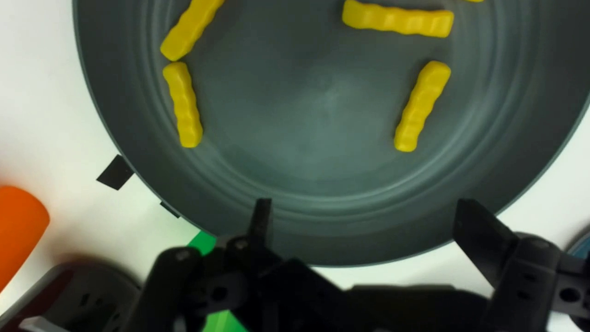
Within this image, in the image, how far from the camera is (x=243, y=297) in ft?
0.384

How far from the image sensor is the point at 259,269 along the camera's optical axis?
0.097 m

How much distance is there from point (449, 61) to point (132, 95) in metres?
0.185

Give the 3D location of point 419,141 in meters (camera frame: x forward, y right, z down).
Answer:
(0.212, 0.077, -0.016)

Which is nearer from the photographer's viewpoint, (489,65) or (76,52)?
(489,65)

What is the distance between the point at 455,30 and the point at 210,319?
260 millimetres

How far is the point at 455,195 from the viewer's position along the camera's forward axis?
20.7cm

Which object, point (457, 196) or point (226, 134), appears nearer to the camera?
point (457, 196)

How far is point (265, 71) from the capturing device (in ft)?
0.665

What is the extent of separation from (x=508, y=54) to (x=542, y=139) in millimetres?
47

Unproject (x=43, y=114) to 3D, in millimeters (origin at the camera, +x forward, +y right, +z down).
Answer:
(244, -182, -38)

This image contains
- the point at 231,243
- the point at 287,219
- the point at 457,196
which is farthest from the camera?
the point at 287,219

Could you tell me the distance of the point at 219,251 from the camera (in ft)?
0.382

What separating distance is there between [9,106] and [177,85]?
0.472 feet

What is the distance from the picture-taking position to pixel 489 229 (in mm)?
130

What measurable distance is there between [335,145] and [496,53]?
0.102 metres

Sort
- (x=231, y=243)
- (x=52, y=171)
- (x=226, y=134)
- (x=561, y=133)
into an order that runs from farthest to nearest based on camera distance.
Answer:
(x=52, y=171)
(x=226, y=134)
(x=561, y=133)
(x=231, y=243)

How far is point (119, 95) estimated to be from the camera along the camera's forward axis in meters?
0.199

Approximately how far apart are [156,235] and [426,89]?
246 millimetres

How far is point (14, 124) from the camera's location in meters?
0.252

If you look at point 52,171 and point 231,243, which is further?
point 52,171

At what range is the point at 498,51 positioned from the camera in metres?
0.179

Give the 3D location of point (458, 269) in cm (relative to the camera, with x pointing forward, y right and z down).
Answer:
(27.4, 13.1, 8.3)
